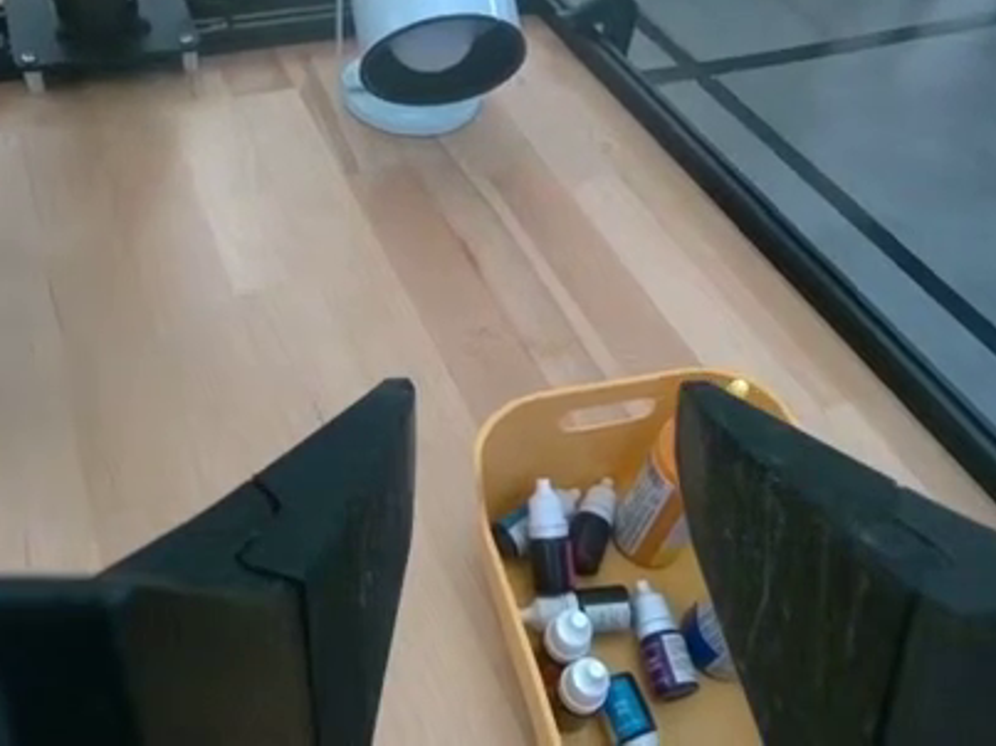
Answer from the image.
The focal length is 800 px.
Does the robot need to move its hand up or down, as its camera sees things, to point at the small dark food coloring vial at (x=547, y=515)?
=> Go down to aim at the small dark food coloring vial at (x=547, y=515).
distance left right from fingers to the small dark food coloring vial at (x=547, y=515), in centimeters?
=> 2.7 cm to the right, approximately.
what is distance of the small dark food coloring vial at (x=547, y=515) to the camera
Give it in centimeters.
=> It's about 34.7 cm away.
